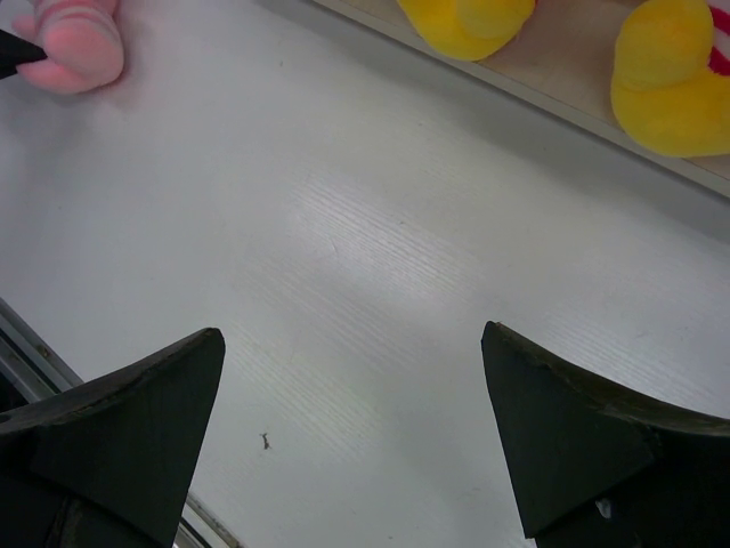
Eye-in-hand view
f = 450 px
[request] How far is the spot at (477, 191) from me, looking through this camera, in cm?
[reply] 33.7 cm
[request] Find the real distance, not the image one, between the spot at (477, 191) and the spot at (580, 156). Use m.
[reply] 0.076 m
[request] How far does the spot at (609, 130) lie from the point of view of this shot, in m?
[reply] 0.260 m
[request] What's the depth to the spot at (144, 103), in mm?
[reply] 439 mm
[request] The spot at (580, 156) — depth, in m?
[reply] 0.322 m
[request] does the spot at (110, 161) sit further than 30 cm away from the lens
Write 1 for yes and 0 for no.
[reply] 1
